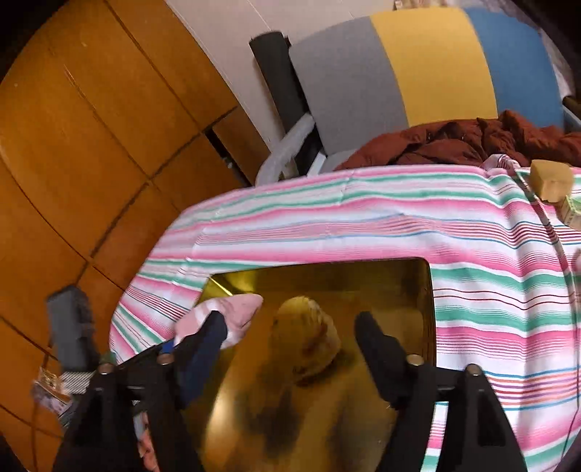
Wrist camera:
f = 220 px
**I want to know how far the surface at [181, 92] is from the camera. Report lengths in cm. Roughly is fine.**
77 cm

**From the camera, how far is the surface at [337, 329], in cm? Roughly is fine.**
21 cm

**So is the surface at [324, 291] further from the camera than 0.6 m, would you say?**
no

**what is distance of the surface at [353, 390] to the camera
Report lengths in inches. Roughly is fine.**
7 in

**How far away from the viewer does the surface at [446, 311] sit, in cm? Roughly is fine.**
16 cm

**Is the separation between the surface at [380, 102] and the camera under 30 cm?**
no

